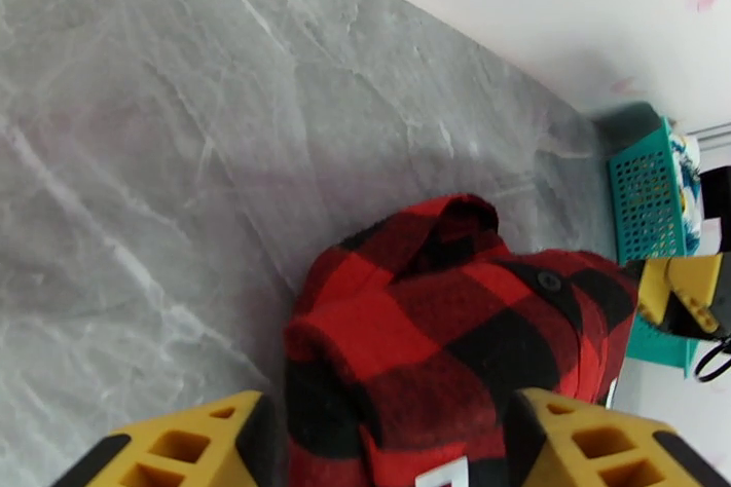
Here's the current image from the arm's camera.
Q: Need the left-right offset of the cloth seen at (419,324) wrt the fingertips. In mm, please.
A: 7 millimetres right.
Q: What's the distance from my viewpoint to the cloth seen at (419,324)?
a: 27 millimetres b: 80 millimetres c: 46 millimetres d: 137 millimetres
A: d: 137 millimetres
